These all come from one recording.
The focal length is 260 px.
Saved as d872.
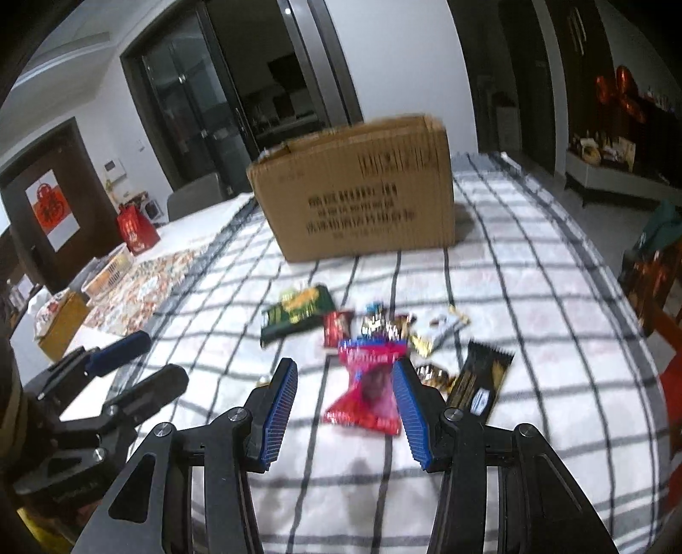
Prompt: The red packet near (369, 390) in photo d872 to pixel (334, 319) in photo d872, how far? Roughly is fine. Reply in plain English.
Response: Straight-line distance, the red packet near (369, 390) in photo d872 to pixel (334, 319) in photo d872: 0.09 m.

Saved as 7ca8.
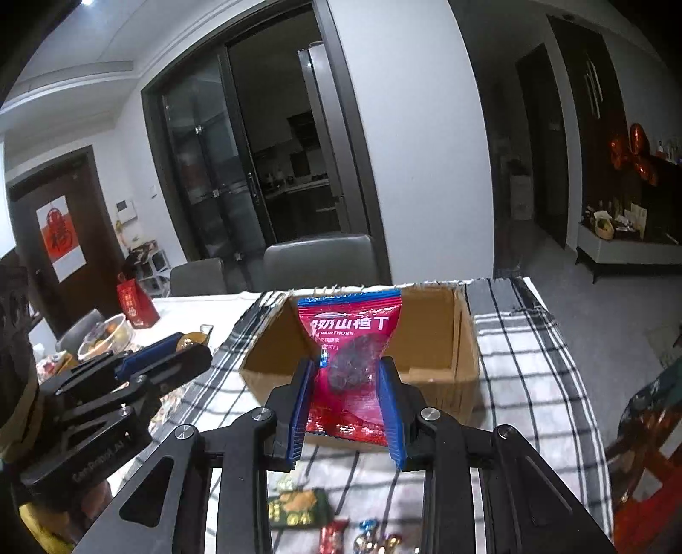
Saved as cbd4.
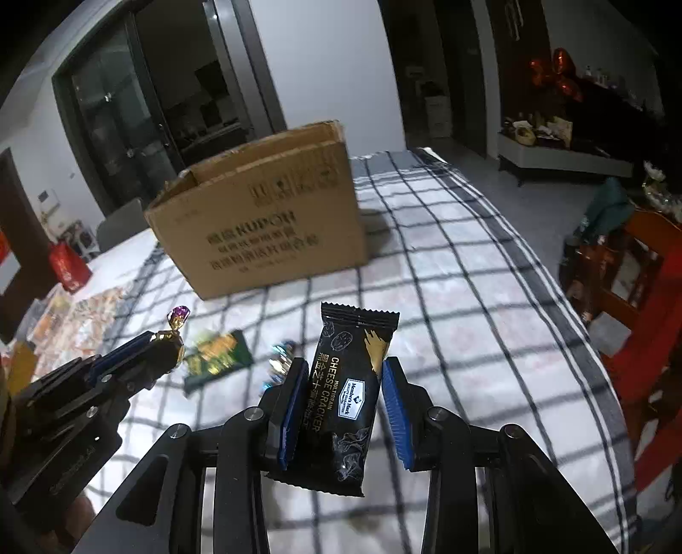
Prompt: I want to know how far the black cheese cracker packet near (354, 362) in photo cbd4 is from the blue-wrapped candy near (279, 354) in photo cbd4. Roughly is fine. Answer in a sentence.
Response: The real-world distance between the black cheese cracker packet near (354, 362) in photo cbd4 and the blue-wrapped candy near (279, 354) in photo cbd4 is approximately 0.14 m.

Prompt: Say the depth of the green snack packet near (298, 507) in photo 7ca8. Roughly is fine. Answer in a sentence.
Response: The distance from the camera to the green snack packet near (298, 507) in photo 7ca8 is 0.22 m.

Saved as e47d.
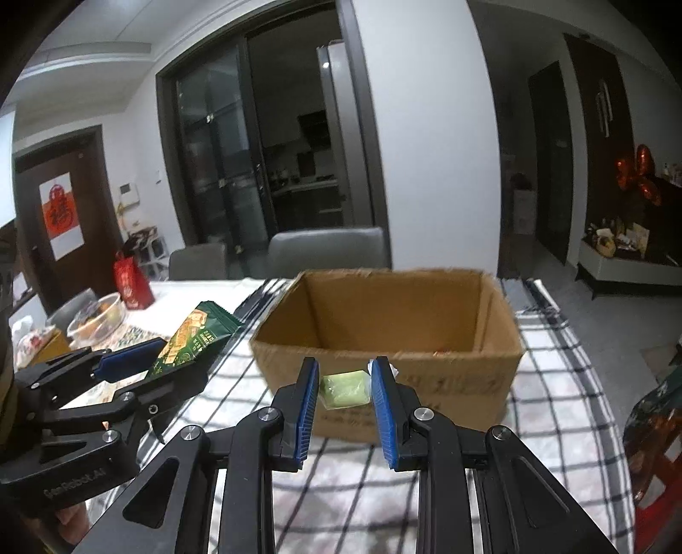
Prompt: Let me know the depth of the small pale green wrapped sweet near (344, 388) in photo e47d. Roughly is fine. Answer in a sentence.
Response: Along the camera's viewing axis, the small pale green wrapped sweet near (344, 388) in photo e47d is 0.12 m out.

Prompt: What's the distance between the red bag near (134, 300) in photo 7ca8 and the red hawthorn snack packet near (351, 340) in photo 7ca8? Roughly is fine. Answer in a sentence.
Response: Measured in 3D, the distance from the red bag near (134, 300) in photo 7ca8 to the red hawthorn snack packet near (351, 340) in photo 7ca8 is 0.96 m.

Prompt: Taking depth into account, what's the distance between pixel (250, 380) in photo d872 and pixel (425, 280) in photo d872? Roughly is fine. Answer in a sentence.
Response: The segment joining pixel (250, 380) in photo d872 and pixel (425, 280) in photo d872 has a length of 0.22 m.

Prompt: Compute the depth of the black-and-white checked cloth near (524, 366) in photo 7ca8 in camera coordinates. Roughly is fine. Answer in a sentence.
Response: The picture puts the black-and-white checked cloth near (524, 366) in photo 7ca8 at a depth of 0.33 m.

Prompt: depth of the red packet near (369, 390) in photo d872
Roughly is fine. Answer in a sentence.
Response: The red packet near (369, 390) in photo d872 appears at a camera distance of 0.19 m.

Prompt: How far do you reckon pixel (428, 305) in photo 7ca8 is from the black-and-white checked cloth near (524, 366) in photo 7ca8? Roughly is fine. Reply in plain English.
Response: Straight-line distance, pixel (428, 305) in photo 7ca8 to the black-and-white checked cloth near (524, 366) in photo 7ca8: 0.20 m.

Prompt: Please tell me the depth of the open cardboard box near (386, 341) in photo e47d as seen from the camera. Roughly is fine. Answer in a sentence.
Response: Seen from the camera, the open cardboard box near (386, 341) in photo e47d lies at a depth of 0.36 m.

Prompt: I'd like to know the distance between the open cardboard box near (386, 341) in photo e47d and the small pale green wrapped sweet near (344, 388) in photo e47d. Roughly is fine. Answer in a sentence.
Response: The distance of the open cardboard box near (386, 341) in photo e47d from the small pale green wrapped sweet near (344, 388) in photo e47d is about 0.25 m.

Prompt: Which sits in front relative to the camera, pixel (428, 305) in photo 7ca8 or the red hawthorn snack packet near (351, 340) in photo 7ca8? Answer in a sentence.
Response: Weighing pixel (428, 305) in photo 7ca8 against the red hawthorn snack packet near (351, 340) in photo 7ca8 for camera distance, the nearer is the red hawthorn snack packet near (351, 340) in photo 7ca8.

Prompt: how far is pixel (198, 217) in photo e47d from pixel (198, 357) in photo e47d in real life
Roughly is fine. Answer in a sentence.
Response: The distance from pixel (198, 357) in photo e47d to pixel (198, 217) in photo e47d is 2.09 m.

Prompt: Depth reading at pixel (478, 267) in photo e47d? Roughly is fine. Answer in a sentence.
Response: Pixel (478, 267) in photo e47d is at a depth of 1.31 m.

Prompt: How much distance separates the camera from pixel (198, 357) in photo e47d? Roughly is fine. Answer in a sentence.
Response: The z-distance from the camera to pixel (198, 357) in photo e47d is 0.12 m.

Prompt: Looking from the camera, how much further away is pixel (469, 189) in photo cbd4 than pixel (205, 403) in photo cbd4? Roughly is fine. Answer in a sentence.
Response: The distance from the camera to pixel (469, 189) in photo cbd4 exceeds that to pixel (205, 403) in photo cbd4 by 0.17 m.

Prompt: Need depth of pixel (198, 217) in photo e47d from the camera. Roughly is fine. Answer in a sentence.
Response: The distance from the camera to pixel (198, 217) in photo e47d is 1.80 m.

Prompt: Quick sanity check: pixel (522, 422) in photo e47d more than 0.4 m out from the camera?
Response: Nope.

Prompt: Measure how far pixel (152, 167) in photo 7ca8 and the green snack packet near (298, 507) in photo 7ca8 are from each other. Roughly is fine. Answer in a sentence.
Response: Between pixel (152, 167) in photo 7ca8 and the green snack packet near (298, 507) in photo 7ca8, the distance is 2.28 m.

